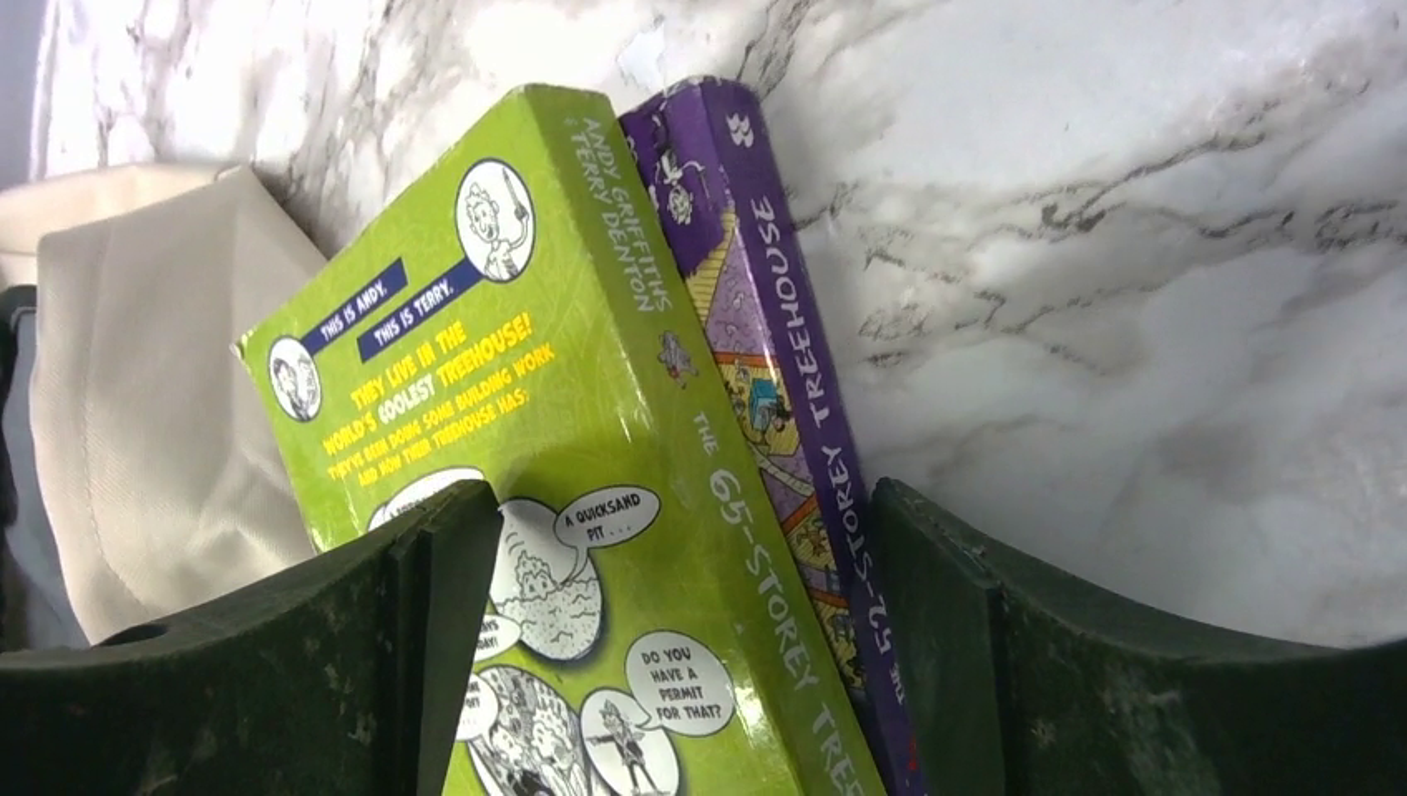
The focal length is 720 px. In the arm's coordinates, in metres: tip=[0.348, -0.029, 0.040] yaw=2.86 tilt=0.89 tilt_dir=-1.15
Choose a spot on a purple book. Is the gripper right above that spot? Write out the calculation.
Purple book: at (696, 131)
Spot straight below the gripper: (682, 494)
Offset right in the picture ≈ 0.001 m
Offset up in the picture ≈ 0.072 m
Picture right, in the arm's axes = (cos(yaw), sin(yaw)) = (cos(2.86), sin(2.86)) = (-0.961, 0.278)
Picture up, in the arm's axes = (-sin(yaw), cos(yaw)) = (-0.278, -0.961)
Move = offset right × picture right + offset up × picture up = 0.001 × (-0.961, 0.278) + 0.072 × (-0.278, -0.961) = (-0.021, -0.069) m
Goal = tip + move = (0.348, -0.029) + (-0.021, -0.069) = (0.327, -0.098) m
Distance to move = √((-0.021)² + (-0.069)²) = 0.072 m
Lined up (within 0.02 m)? 0.072 ≥ 0.02, so no
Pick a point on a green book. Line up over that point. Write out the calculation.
Green book: at (485, 352)
Spot straight below the gripper: (682, 494)
Offset right in the picture ≈ -0.034 m
Offset up in the picture ≈ 0.030 m
Picture right, in the arm's axes = (cos(yaw), sin(yaw)) = (cos(2.86), sin(2.86)) = (-0.961, 0.278)
Picture up, in the arm's axes = (-sin(yaw), cos(yaw)) = (-0.278, -0.961)
Move = offset right × picture right + offset up × picture up = -0.034 × (-0.961, 0.278) + 0.030 × (-0.278, -0.961) = (0.024, -0.038) m
Goal = tip + move = (0.348, -0.029) + (0.024, -0.038) = (0.372, -0.067) m
Distance to move = √(0.024² + (-0.038)²) = 0.045 m
Already lined up (within 0.02 m)? 0.045 ≥ 0.02, so no
